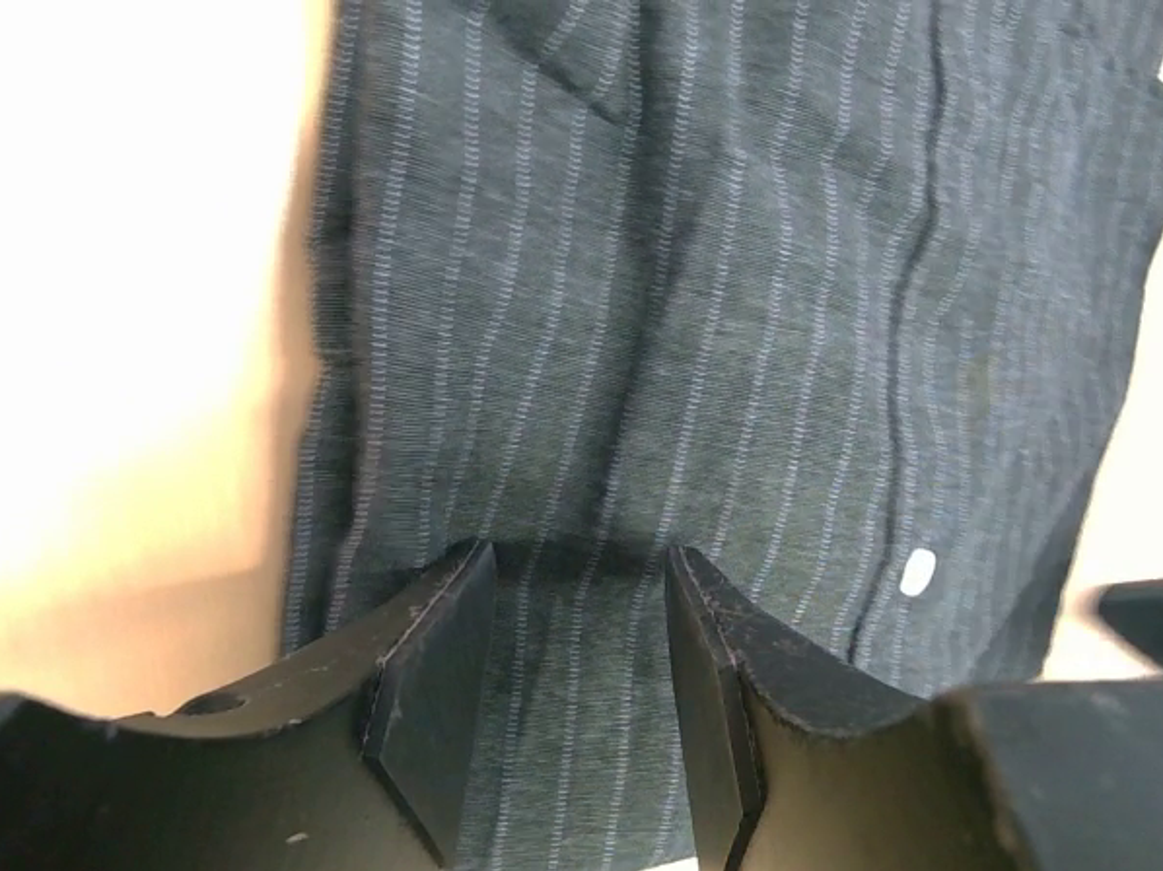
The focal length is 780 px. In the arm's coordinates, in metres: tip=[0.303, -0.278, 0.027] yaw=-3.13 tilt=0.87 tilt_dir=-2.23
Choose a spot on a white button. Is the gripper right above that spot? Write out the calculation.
White button: pixel (922, 562)
Going straight down, the gripper lands at: (558, 551)
Error right in the picture ≈ 0.114 m
Error up in the picture ≈ -0.026 m
Picture right, in the arm's axes = (cos(yaw), sin(yaw)) = (cos(-3.13), sin(-3.13)) = (-1.000, -0.012)
Picture up, in the arm's axes = (-sin(yaw), cos(yaw)) = (0.012, -1.000)
Move = error right × picture right + error up × picture up = 0.114 × (-1.000, -0.012) + (-0.026) × (0.012, -1.000) = (-0.114, 0.025) m
New position = tip + move = (0.303, -0.278) + (-0.114, 0.025) = (0.189, -0.253) m
Length of the move = √((-0.114)² + 0.025²) = 0.117 m
Lined up (within 0.02 m)? 0.117 ≥ 0.02, so no
